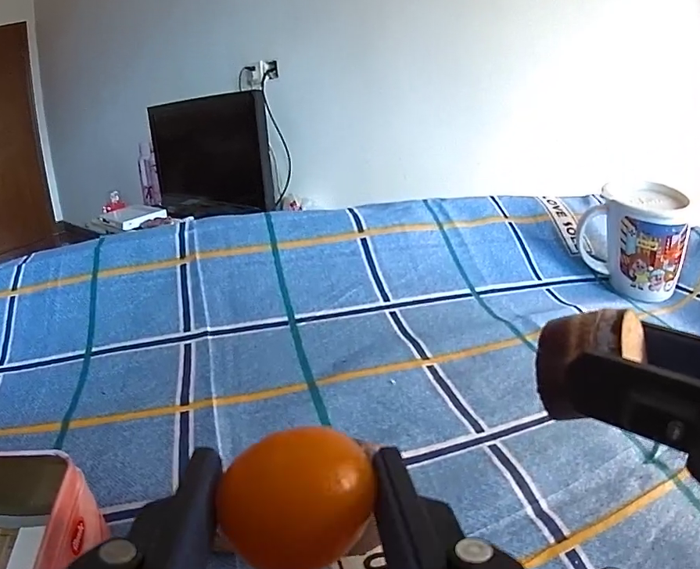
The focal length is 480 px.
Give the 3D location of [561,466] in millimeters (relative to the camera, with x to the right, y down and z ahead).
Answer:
(110, 88, 213)

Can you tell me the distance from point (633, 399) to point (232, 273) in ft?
1.069

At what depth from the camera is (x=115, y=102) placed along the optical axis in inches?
98.83

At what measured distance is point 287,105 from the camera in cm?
165.6

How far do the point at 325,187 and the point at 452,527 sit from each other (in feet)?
5.365

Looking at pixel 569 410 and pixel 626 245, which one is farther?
pixel 626 245

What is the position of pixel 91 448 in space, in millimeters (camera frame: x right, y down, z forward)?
(-143, 89, 227)

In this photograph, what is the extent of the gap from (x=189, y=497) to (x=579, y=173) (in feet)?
3.996

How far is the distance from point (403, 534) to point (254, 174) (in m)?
1.642

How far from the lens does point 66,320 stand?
1.088 ft

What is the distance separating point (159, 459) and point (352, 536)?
0.534 ft

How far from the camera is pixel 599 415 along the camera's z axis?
0.380 feet

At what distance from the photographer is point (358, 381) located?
290mm

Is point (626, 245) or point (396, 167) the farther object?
point (396, 167)

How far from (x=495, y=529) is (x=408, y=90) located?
1.337m

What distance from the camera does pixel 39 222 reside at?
371.0 cm

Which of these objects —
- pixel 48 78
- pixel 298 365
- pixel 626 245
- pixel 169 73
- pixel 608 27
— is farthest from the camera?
pixel 48 78

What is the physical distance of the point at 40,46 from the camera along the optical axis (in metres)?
3.158

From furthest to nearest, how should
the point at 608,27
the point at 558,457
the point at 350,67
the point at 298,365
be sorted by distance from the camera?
the point at 350,67 > the point at 608,27 > the point at 298,365 > the point at 558,457

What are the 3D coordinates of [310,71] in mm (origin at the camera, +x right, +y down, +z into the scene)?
(-117, -736, 1531)

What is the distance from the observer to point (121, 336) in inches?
12.92

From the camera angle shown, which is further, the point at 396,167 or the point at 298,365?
the point at 396,167

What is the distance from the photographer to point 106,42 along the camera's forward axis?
2387mm
